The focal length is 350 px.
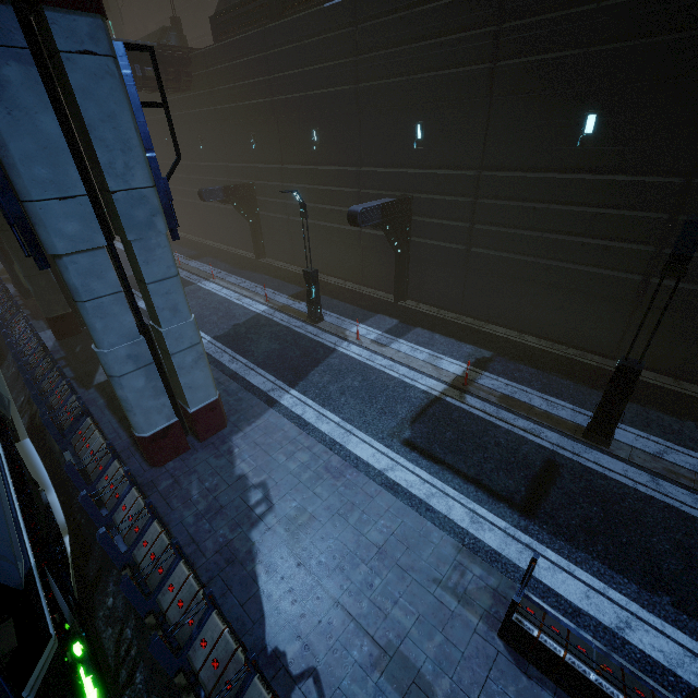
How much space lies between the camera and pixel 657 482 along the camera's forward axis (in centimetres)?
829

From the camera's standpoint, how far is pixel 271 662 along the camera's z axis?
226 inches

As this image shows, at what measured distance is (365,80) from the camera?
575 inches

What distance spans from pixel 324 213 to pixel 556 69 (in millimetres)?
11693

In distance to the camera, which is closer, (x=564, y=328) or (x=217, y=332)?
(x=564, y=328)

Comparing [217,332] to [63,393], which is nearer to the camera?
[63,393]

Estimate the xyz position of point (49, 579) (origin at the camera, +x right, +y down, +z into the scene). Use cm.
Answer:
(-388, 299, 452)

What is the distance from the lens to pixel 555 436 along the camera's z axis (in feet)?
31.6

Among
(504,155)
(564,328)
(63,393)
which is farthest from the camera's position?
(564,328)

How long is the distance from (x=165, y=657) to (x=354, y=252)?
1742cm

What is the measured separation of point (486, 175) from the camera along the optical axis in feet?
42.2

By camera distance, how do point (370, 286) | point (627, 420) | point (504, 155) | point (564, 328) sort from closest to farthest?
1. point (627, 420)
2. point (504, 155)
3. point (564, 328)
4. point (370, 286)

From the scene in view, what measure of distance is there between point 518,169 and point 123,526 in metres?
15.7

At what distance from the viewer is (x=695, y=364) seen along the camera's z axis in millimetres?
11172

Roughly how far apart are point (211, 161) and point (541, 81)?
73.9 ft

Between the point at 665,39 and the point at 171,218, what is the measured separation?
12.9m

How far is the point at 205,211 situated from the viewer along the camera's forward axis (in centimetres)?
2822

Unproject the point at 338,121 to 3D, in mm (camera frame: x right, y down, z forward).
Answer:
(-490, -10751, 16500)

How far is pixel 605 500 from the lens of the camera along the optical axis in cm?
796

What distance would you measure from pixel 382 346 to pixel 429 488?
6.62 m

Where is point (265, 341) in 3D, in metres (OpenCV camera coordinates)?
(-3.52, -0.30, 14.73)

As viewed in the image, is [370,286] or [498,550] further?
[370,286]

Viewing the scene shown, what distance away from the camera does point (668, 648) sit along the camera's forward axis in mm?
5688
